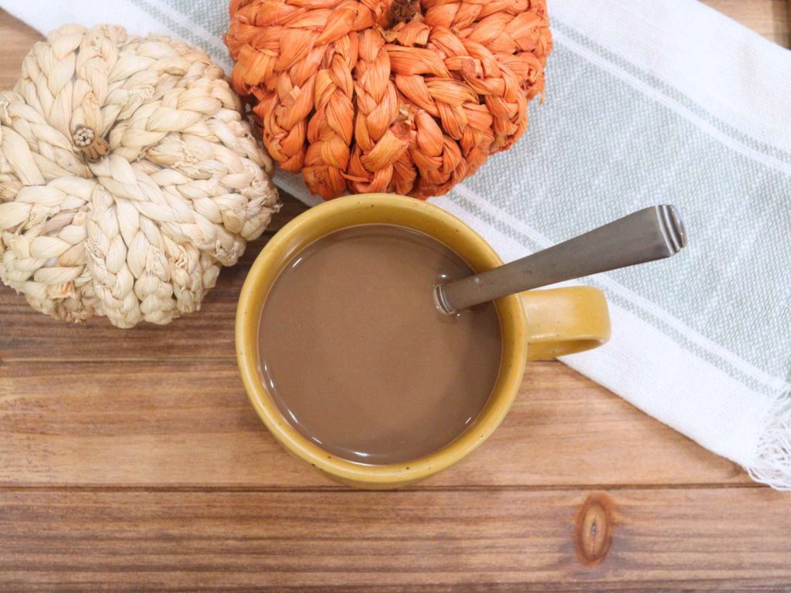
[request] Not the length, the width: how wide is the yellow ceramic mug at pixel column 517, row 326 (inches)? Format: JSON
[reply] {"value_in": 3.7}
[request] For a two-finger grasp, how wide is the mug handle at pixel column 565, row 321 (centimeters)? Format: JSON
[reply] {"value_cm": 2.2}
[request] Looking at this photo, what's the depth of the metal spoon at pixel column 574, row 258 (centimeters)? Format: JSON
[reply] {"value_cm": 32.1}
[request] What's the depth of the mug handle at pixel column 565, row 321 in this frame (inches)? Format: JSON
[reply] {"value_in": 14.2}
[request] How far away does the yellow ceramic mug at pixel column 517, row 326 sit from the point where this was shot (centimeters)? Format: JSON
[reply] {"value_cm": 35.7}
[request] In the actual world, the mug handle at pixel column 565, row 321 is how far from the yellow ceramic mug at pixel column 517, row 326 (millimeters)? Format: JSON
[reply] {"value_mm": 16}
